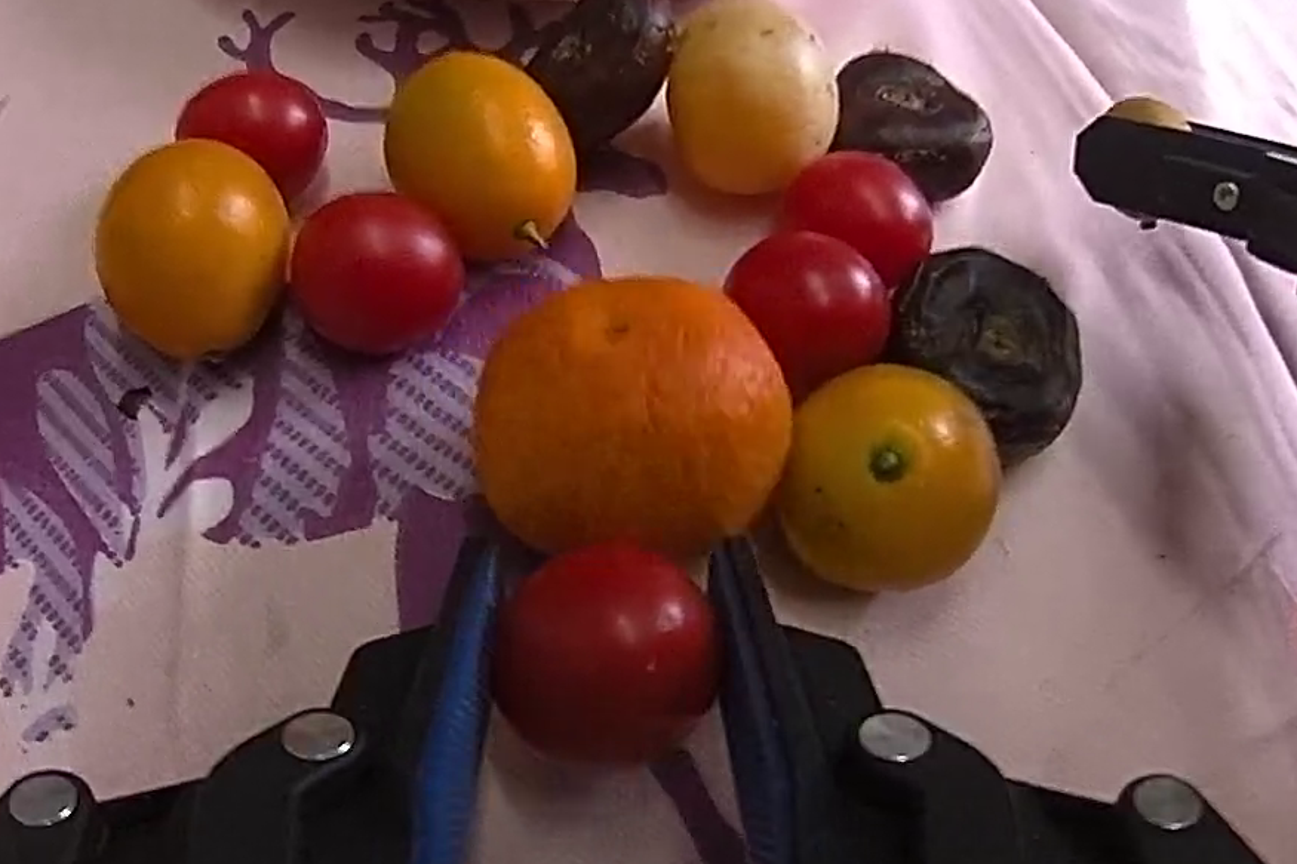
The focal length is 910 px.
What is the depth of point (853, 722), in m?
0.081
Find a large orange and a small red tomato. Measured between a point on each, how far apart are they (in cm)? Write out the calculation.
Large orange: at (632, 415), depth ≈ 11.9 cm
Small red tomato: at (605, 649), depth ≈ 10.2 cm
Offset across the image ≈ 2.6 cm
Depth offset = 11.9 − 10.2 = 1.7 cm
Straight-line distance = √(offset across the image² + depth offset²) = √(2.6² + 1.7²) = 3.1 cm
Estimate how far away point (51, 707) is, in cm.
11.9
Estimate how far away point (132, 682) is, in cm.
12.4
